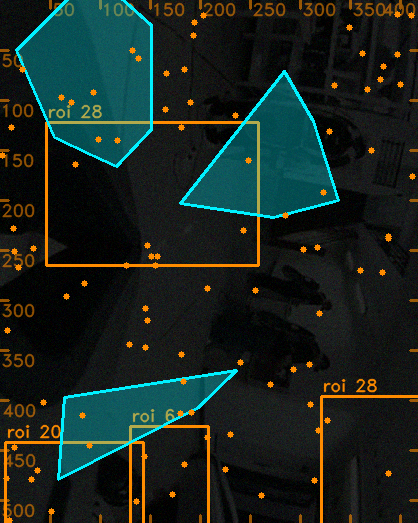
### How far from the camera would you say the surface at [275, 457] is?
3.88 meters

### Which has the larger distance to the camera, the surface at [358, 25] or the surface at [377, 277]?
The surface at [377, 277]

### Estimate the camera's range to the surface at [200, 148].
2.13 meters

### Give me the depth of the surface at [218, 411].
3.85 meters

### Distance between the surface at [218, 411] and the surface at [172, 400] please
1.41 meters

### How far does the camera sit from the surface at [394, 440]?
2.42 meters

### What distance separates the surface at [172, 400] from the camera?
2.85 meters

